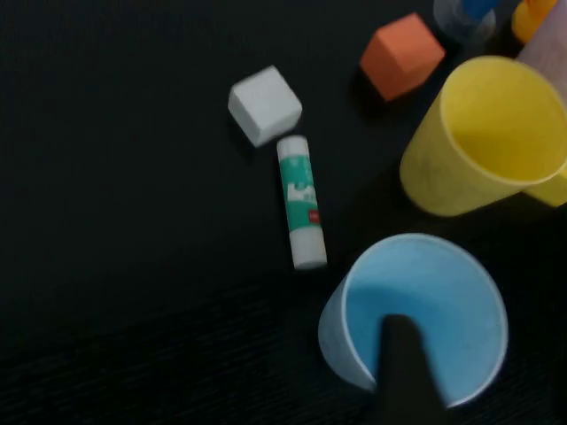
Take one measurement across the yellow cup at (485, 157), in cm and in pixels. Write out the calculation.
Actual size ~ 10.2 cm
Endpoints: (450, 216), (536, 72)
Size in the image = sqrt((536 - 450)**2 + (216 - 72)**2) = 168 px
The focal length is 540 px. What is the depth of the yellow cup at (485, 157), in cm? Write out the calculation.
Distance = focal length * actual size / size in the image = 540 * 10.2 / 168 = 32.8 cm
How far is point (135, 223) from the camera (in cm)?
33.1
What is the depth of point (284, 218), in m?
0.349
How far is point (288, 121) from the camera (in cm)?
35.8
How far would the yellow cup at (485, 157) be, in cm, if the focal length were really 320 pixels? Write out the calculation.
Distance = focal length * actual size / size in the image = 320 * 10.2 / 168 = 19.4 cm
